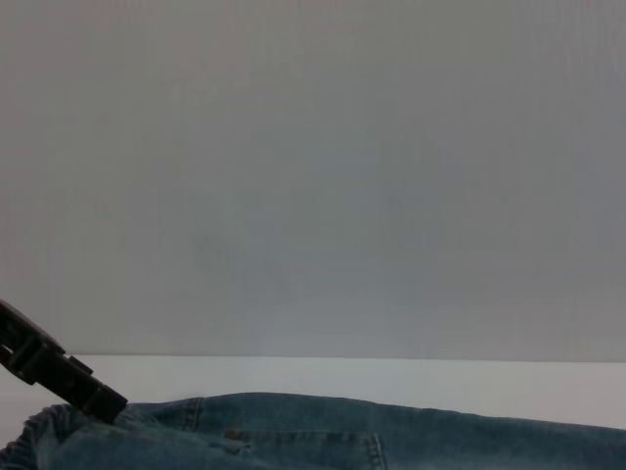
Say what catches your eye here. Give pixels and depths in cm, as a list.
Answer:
- grey wall (313,176): 49.3 cm

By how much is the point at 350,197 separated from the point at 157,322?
9.63 inches

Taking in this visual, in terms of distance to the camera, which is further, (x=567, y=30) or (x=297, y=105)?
(x=297, y=105)

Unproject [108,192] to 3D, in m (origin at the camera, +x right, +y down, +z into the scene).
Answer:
(-0.198, -0.041, 0.559)

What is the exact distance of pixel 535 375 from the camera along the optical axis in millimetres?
456

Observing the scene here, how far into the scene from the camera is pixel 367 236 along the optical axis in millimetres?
493

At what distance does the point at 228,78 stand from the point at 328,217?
0.462ft

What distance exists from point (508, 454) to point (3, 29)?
536mm

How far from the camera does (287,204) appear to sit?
509mm

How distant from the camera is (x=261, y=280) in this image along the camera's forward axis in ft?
1.776

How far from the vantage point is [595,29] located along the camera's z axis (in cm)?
38.7

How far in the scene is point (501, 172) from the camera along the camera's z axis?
0.438 meters

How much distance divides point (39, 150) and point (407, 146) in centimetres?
34.9

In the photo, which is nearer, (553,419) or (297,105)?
(553,419)

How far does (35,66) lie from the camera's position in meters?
0.538

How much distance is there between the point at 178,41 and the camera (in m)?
0.491

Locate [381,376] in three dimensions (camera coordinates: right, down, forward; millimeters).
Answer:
(52, 117, 496)
